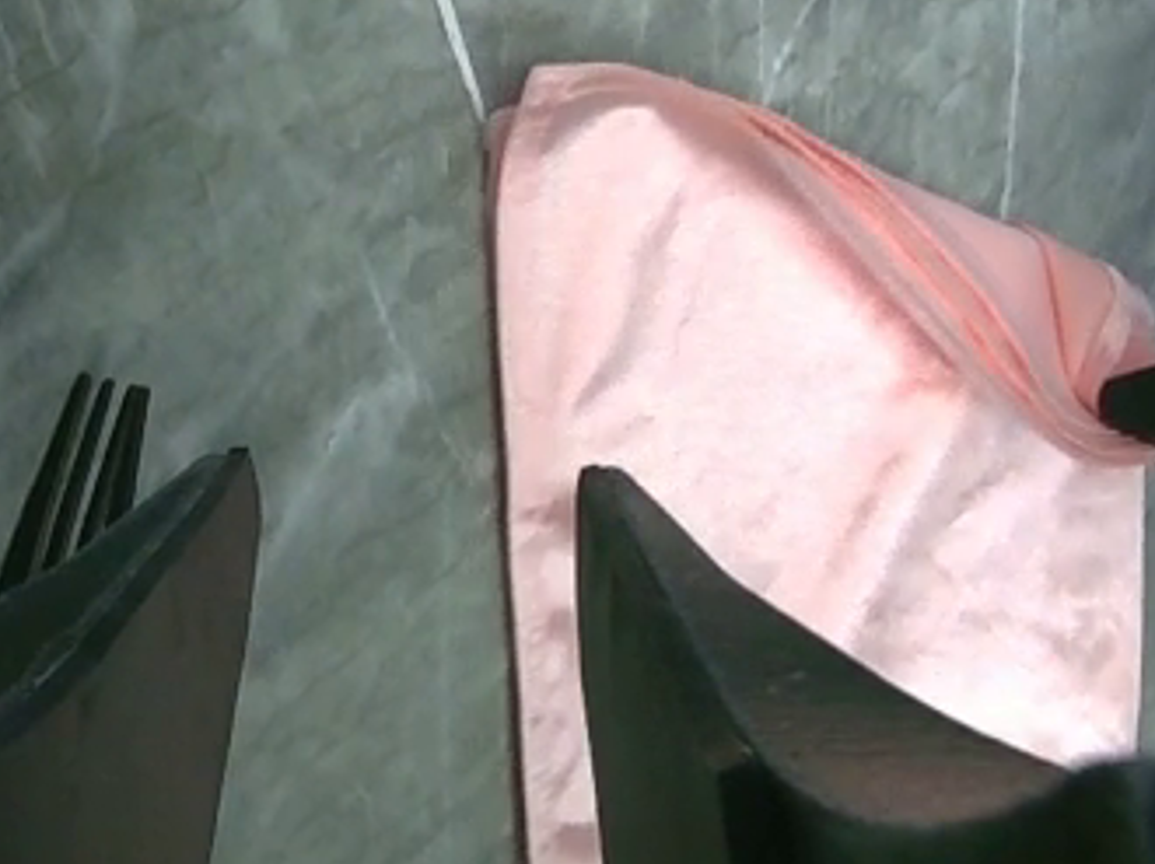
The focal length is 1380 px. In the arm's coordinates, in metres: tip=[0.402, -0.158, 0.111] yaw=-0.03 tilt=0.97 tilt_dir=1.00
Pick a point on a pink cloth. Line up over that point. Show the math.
Pink cloth: pixel (845, 372)
Going straight down, the gripper lands at: (92, 388)
Gap right in the image ≈ 0.187 m
Gap up in the image ≈ -0.009 m
Image right, in the arm's axes = (cos(yaw), sin(yaw)) = (cos(-0.03), sin(-0.03)) = (1.000, -0.030)
Image up, in the arm's axes = (-sin(yaw), cos(yaw)) = (0.030, 1.000)
Move = gap right × image right + gap up × image up = 0.187 × (1.000, -0.030) + (-0.009) × (0.030, 1.000) = (0.187, -0.015) m
Target = tip + move = (0.402, -0.158) + (0.187, -0.015) = (0.589, -0.173) m
Length of the move = √(0.187² + (-0.015)²) = 0.188 m
Lined up already (within 0.02 m)? 0.188 ≥ 0.02, so no
